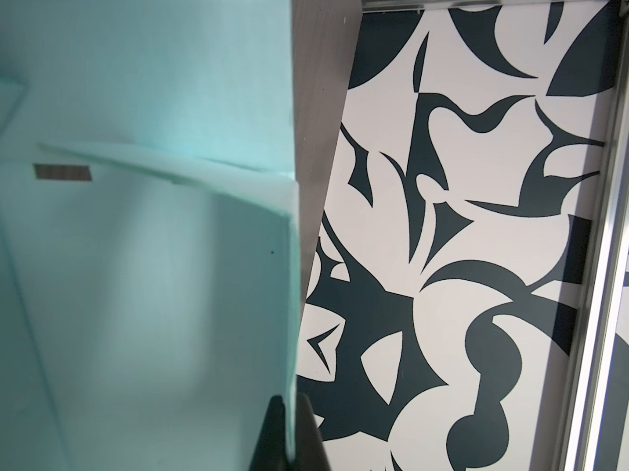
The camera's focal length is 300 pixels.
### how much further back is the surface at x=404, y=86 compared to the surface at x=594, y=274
~11.2 cm.

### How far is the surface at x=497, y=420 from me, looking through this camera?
~47.1 cm.

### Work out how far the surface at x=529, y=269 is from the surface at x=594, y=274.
~6.9 cm.

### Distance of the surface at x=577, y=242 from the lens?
~46.9 cm.

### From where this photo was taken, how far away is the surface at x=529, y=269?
~48.0 cm.

